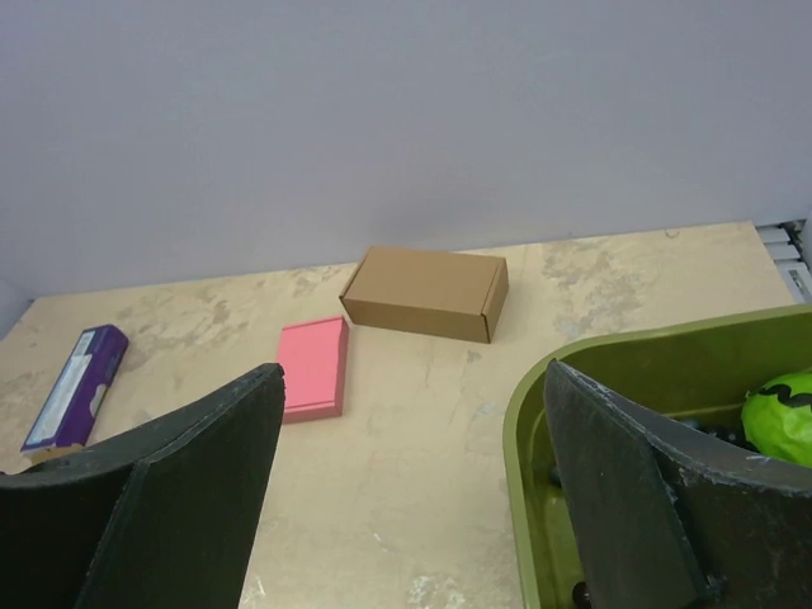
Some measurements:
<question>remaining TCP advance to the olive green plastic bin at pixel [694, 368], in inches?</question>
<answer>4.5 in</answer>
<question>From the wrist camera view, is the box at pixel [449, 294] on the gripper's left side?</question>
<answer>no</answer>
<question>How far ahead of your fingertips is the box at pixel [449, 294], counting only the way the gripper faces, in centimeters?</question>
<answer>29.3 cm</answer>
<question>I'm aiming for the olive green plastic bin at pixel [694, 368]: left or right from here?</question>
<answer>right</answer>
